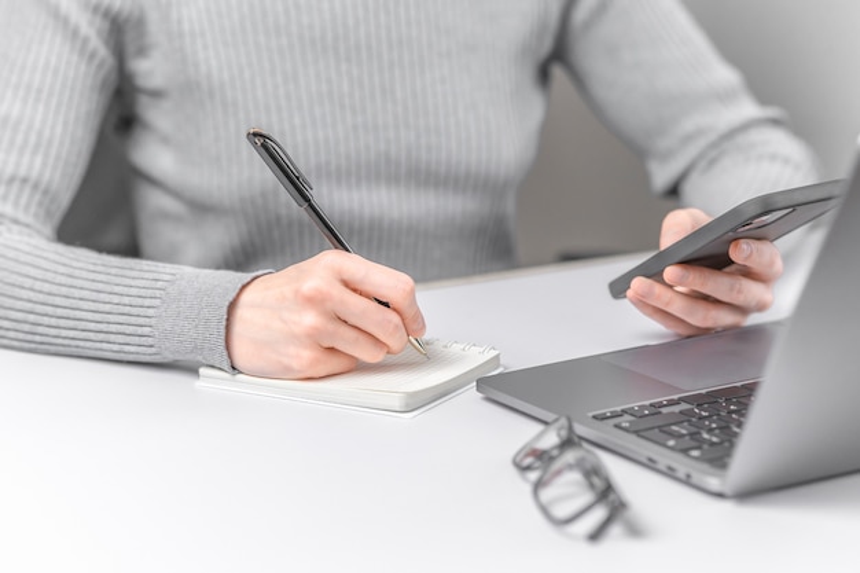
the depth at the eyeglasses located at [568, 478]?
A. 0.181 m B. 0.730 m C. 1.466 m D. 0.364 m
B. 0.730 m

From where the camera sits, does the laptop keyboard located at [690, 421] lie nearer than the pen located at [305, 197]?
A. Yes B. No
A. Yes

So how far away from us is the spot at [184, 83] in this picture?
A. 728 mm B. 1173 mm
B. 1173 mm

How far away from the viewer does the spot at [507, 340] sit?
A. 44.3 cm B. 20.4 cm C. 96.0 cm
C. 96.0 cm

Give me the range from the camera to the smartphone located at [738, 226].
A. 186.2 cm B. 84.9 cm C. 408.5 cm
B. 84.9 cm

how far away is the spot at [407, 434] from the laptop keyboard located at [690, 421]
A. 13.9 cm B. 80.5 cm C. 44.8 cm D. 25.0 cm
A. 13.9 cm

